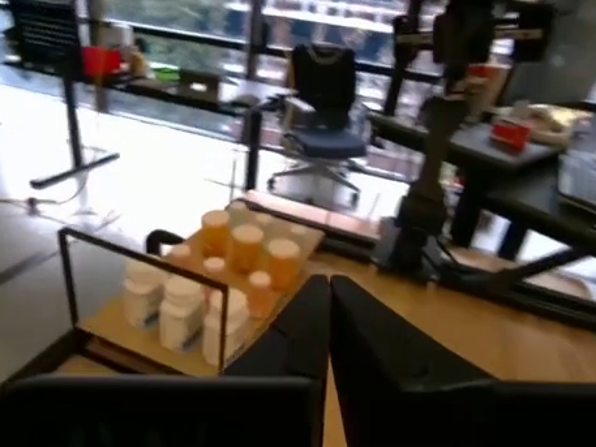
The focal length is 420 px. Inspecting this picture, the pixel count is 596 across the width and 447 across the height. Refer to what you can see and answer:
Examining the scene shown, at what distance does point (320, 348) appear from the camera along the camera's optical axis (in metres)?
0.067

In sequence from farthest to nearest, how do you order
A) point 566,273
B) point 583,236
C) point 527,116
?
point 527,116 → point 583,236 → point 566,273

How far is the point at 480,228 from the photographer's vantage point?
1.117 meters

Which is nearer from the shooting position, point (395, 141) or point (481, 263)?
point (481, 263)

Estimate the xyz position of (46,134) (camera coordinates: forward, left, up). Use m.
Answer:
(3.419, 2.078, 0.730)

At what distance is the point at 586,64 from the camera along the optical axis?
113.8 centimetres

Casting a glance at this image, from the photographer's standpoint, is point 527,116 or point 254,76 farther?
point 254,76

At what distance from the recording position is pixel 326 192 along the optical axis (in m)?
3.143

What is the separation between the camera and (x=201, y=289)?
1.575 ft

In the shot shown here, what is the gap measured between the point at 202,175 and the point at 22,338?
1811 millimetres

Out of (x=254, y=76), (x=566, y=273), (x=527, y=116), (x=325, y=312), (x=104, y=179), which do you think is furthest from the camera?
(x=254, y=76)

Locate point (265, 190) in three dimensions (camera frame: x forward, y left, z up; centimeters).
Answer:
(305.9, 23.8, 23.4)

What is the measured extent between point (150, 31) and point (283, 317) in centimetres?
408.9

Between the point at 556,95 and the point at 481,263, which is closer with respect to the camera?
the point at 481,263

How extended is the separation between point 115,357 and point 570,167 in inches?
48.22

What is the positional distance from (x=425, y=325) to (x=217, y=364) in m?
0.350

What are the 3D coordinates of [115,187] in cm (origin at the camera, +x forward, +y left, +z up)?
(281.7, 123.3, 24.5)

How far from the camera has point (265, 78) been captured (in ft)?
11.586

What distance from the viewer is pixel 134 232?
2340mm

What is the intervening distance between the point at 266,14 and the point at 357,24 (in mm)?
733

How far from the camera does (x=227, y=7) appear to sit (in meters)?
3.359

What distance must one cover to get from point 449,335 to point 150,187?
8.510 ft

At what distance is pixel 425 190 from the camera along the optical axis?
717 mm
